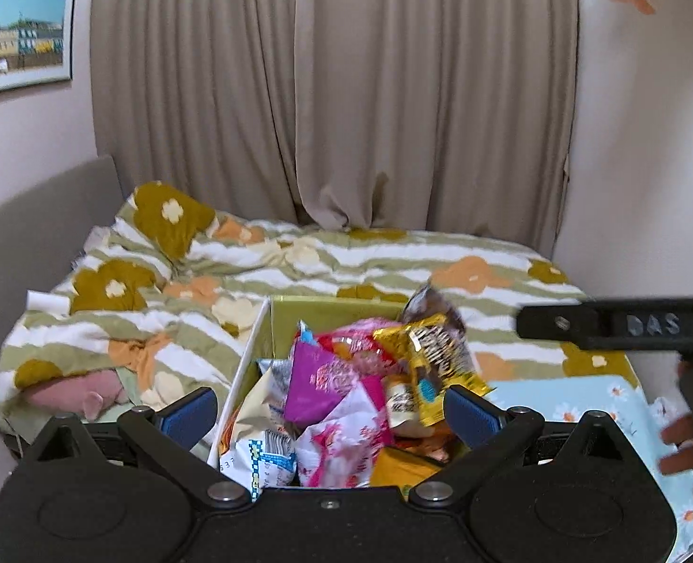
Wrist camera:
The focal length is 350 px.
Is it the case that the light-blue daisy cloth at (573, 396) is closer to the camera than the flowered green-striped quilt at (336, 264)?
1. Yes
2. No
1.
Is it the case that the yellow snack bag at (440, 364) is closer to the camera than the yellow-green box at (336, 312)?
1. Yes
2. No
1.
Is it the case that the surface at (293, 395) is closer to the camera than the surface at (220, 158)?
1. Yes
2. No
1.
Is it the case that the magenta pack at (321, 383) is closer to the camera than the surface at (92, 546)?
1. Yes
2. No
2.
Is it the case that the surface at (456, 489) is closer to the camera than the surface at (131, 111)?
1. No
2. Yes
2.
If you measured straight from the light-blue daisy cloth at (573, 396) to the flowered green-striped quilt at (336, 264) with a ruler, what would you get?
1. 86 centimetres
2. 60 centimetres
1.
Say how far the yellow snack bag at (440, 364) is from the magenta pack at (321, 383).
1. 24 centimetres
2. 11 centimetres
2.
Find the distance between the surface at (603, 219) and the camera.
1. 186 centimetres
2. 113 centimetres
2.
